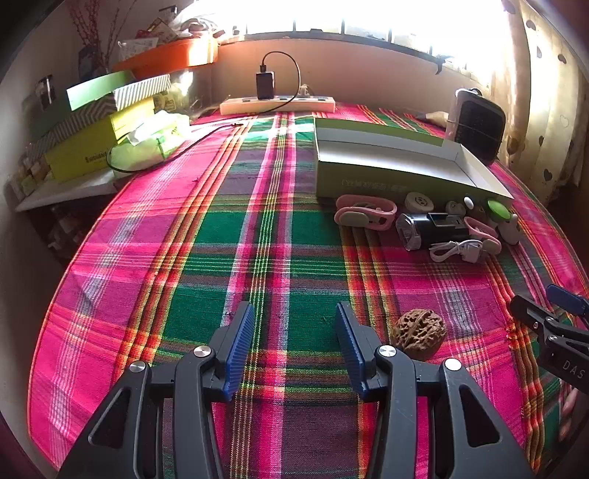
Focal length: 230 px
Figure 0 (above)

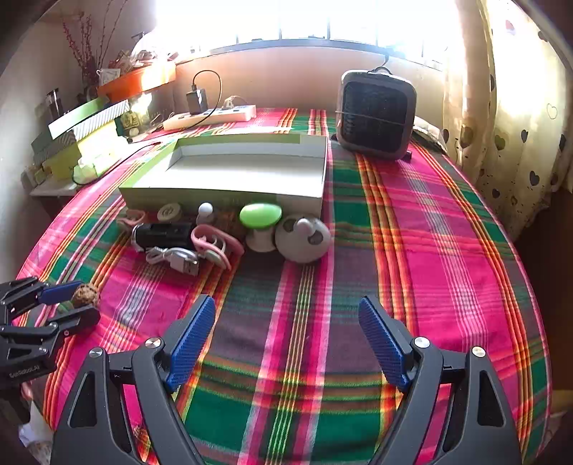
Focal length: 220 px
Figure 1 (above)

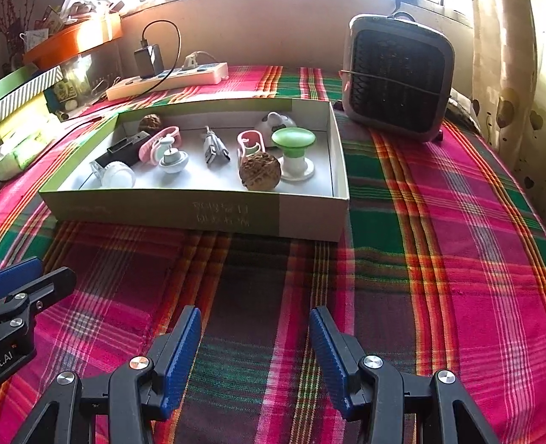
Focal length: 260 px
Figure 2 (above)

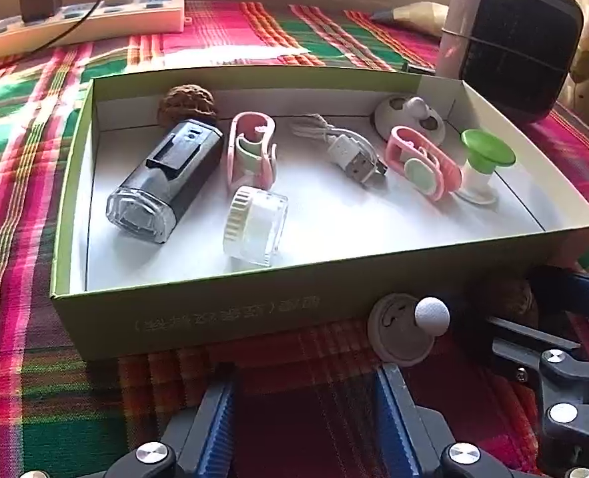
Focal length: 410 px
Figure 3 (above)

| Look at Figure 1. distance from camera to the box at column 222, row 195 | 19 cm |
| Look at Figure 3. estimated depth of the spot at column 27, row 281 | 14 cm |
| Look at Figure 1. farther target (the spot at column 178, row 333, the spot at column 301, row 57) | The spot at column 301, row 57 |
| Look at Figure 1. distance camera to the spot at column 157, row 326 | 14 cm |
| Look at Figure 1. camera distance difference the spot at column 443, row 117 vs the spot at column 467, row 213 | 17 cm |
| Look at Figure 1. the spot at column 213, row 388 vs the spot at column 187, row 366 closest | The spot at column 187, row 366 |
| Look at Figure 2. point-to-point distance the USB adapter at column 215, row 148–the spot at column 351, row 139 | 14 cm |
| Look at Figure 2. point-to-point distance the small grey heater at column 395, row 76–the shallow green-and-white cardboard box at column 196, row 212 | 23 cm |
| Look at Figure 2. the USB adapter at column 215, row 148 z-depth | 21 cm |
